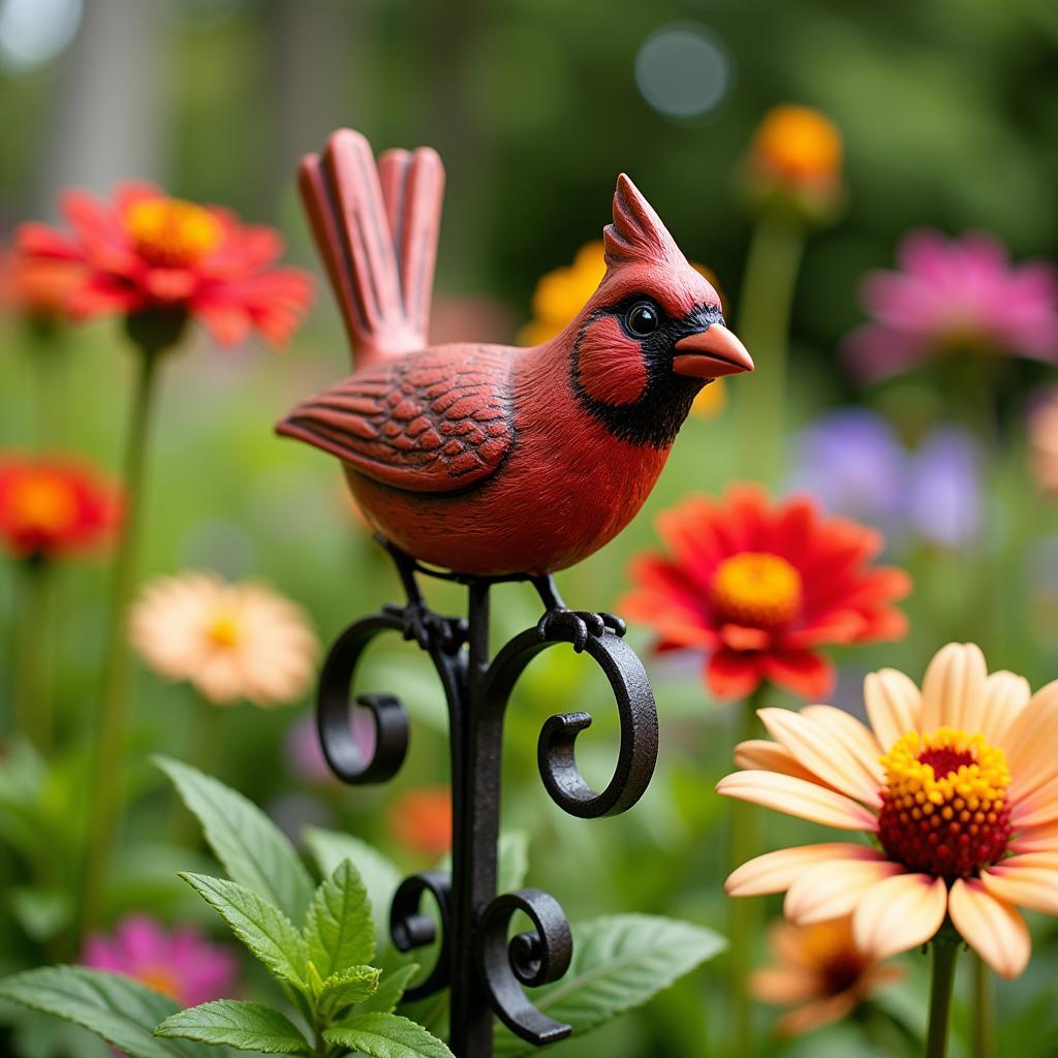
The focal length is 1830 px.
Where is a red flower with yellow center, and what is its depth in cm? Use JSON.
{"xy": [173, 262], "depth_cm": 66.7}
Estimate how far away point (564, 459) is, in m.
0.51
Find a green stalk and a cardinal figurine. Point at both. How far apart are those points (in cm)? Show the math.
Green stalk: at (115, 634), depth ≈ 69.6 cm
Cardinal figurine: at (501, 404), depth ≈ 52.0 cm
Offset across the image ≈ 16.8 cm
Depth offset = 69.6 - 52.0 = 17.6 cm
Total distance = √(offset across the image² + depth offset²) = √(16.8² + 17.6²) = 24.3 cm
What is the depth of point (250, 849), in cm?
57.4
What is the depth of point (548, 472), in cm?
50.8
